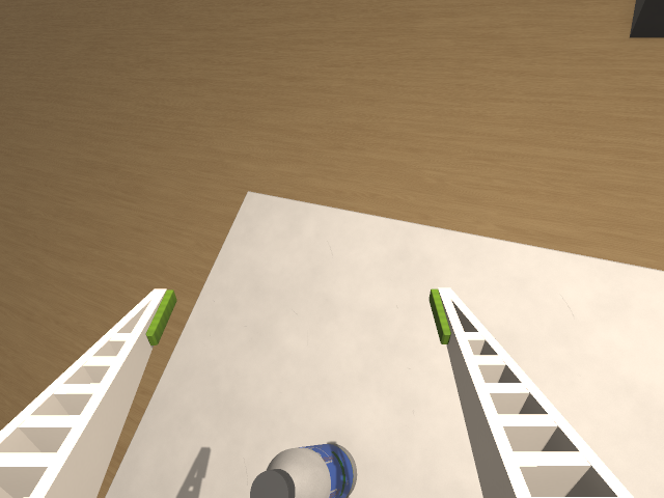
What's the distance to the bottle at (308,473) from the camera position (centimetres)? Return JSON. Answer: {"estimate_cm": 31.1}
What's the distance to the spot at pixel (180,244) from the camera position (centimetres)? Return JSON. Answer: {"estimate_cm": 180.2}
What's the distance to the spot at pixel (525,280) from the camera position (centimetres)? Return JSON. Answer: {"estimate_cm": 43.0}
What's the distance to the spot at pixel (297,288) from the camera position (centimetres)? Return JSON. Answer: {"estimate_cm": 51.0}
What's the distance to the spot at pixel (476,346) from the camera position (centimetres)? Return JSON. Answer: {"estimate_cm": 10.9}
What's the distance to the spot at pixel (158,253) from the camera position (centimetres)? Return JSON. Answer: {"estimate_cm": 181.9}
